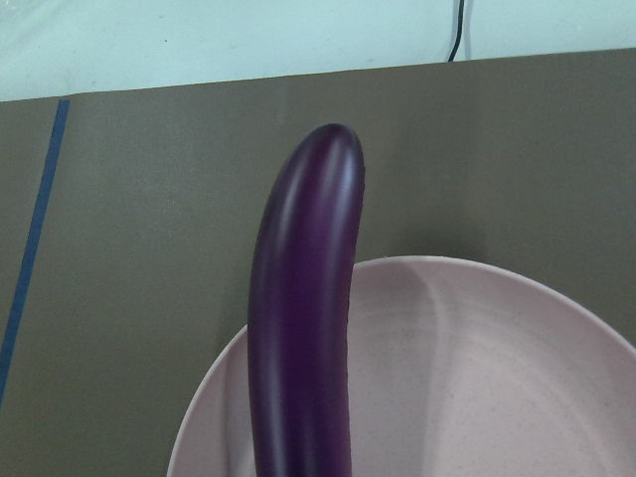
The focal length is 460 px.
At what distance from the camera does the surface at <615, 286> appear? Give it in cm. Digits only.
21.6

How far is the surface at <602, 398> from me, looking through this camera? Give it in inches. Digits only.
7.6

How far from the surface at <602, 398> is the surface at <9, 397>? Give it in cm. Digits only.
33.1

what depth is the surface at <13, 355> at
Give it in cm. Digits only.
29.7

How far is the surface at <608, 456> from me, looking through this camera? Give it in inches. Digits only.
7.6

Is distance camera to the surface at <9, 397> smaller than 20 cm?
No

